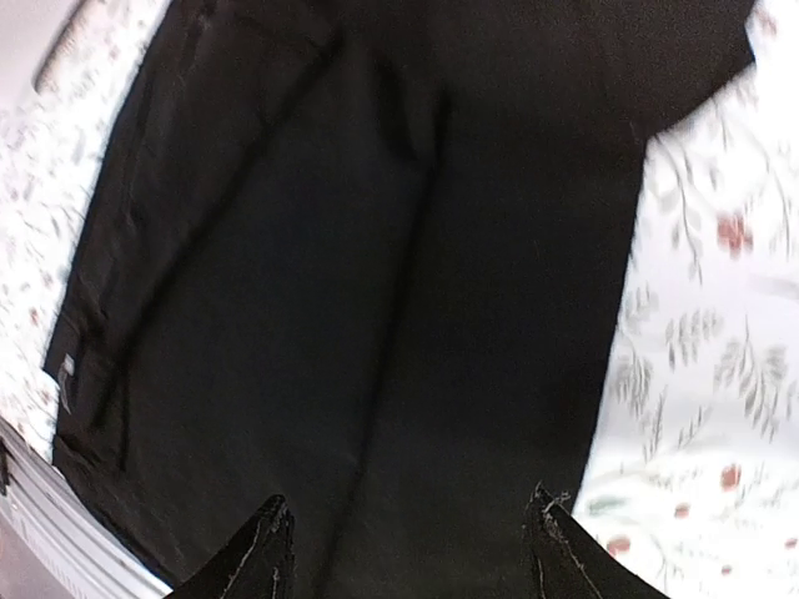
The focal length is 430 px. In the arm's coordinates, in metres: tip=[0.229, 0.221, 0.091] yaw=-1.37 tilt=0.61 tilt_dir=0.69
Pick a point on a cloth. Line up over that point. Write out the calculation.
Cloth: pixel (397, 367)
Going straight down, the gripper lands at: (463, 442)
Offset right in the picture ≈ -0.027 m
Offset up in the picture ≈ 0.031 m
Picture right, in the arm's axes = (cos(yaw), sin(yaw)) = (cos(-1.37), sin(-1.37)) = (0.199, -0.980)
Picture up, in the arm's axes = (-sin(yaw), cos(yaw)) = (0.980, 0.199)
Move = offset right × picture right + offset up × picture up = -0.027 × (0.199, -0.980) + 0.031 × (0.980, 0.199) = (0.025, 0.033) m
New position = tip + move = (0.229, 0.221) + (0.025, 0.033) = (0.254, 0.254) m
Distance to move = √(0.025² + 0.033²) = 0.041 m
Lined up already (within 0.02 m)? 0.041 ≥ 0.02, so no
